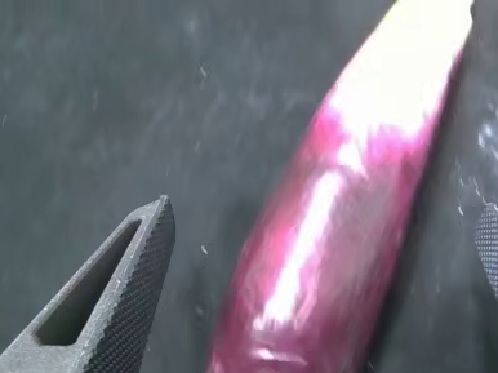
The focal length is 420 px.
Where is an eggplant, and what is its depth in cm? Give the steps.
Position in the image: (318, 284)
Edge pixels: (274, 196), (402, 239)
Span in the image = √((402 - 274)² + (239 - 196)²) = 135 px
Physical span ≈ 3.8 cm
Distance = focal length × physical span / span in the image = 420 × 3.8 / 135 = 11.8 cm
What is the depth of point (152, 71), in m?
0.16
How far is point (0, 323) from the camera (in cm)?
15.0
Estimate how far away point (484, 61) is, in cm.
15.1
